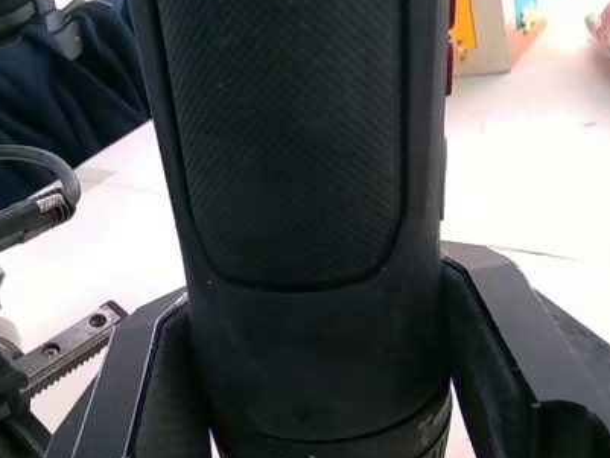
Checking the spot at (28, 134) against the spot at (434, 365), the farther from the camera turns out to be the spot at (28, 134).
The spot at (184, 222) lies at roughly 7.1 cm from the camera.
The range from the camera to the spot at (403, 72) is 6.4 cm.
A straight line from the spot at (403, 72) to the spot at (434, 365) would be 4.0 cm long.
The distance from the camera to the spot at (222, 393) is 8.1 cm.
The spot at (256, 93) is at a depth of 6.2 cm.
